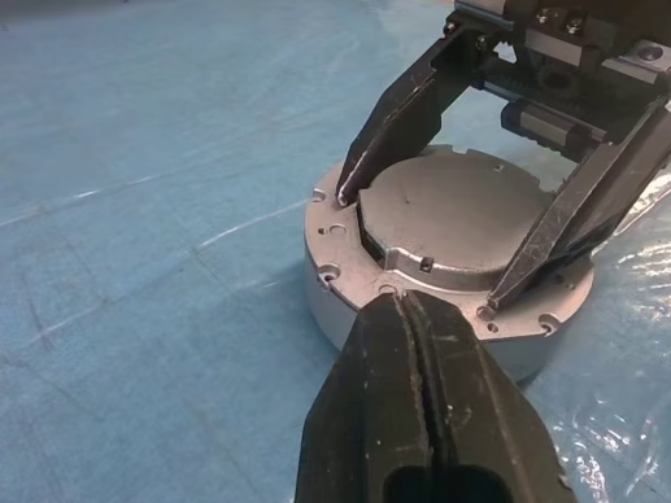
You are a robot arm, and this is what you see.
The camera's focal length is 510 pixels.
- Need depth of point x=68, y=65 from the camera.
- Approx. 34.8 cm.
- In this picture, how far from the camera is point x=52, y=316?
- Approx. 18.3 cm.
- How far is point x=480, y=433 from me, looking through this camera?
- Approx. 6.1 cm.
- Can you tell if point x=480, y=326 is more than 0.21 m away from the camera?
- Nope.
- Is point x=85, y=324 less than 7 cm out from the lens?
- Nope.
